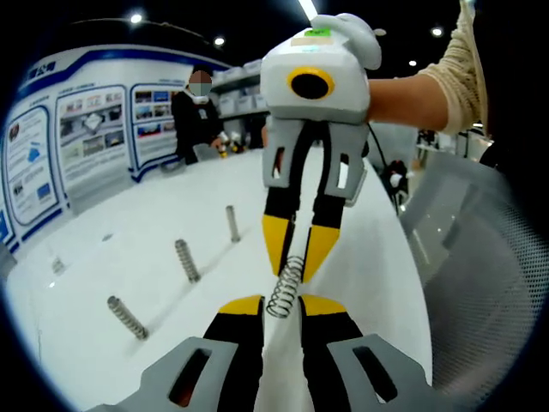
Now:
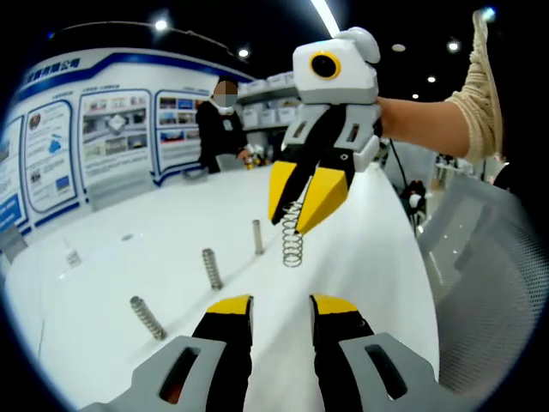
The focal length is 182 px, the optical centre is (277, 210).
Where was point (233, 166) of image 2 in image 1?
[209, 156]
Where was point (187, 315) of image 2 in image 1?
[165, 312]
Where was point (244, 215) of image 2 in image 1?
[218, 203]
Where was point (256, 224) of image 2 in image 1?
[230, 210]
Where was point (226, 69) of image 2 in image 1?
[200, 58]
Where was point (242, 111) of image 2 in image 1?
[218, 99]
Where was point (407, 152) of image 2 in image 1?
[387, 133]
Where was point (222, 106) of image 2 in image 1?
[197, 95]
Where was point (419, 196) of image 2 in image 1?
[400, 176]
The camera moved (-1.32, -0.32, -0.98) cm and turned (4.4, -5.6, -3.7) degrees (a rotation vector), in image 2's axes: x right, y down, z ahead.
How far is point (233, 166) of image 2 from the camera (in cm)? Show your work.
In image 1: (209, 156)
Lens distortion: too large to triangulate
Depth by eye ≈ 140.5 cm
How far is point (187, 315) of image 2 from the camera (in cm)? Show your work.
In image 1: (165, 312)
Lens distortion: too large to triangulate
Depth by eye ≈ 16.4 cm
